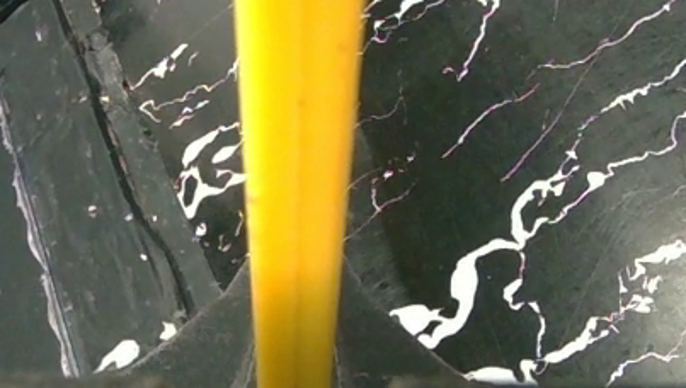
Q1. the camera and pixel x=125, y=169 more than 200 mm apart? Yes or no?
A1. yes

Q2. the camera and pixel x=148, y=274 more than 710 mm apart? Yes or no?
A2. no

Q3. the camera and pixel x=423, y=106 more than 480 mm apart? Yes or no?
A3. no

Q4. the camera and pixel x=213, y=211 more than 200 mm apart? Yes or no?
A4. yes

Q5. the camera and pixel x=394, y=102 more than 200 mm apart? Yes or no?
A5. yes

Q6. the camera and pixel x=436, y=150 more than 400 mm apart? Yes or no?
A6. no

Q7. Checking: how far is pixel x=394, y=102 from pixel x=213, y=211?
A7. 111 mm

